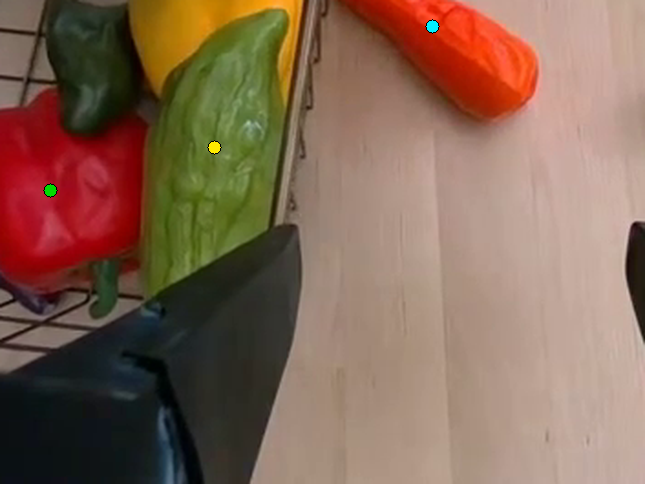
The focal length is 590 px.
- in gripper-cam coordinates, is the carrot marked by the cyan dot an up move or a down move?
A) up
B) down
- A)
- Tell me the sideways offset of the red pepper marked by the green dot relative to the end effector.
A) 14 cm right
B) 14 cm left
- B)
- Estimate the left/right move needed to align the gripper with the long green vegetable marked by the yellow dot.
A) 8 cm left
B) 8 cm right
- A)
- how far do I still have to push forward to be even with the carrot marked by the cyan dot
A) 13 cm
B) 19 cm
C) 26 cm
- B)
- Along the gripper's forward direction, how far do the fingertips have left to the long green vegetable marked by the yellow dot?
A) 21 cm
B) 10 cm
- B)
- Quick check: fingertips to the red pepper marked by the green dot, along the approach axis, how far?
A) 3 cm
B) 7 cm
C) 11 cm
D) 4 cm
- C)
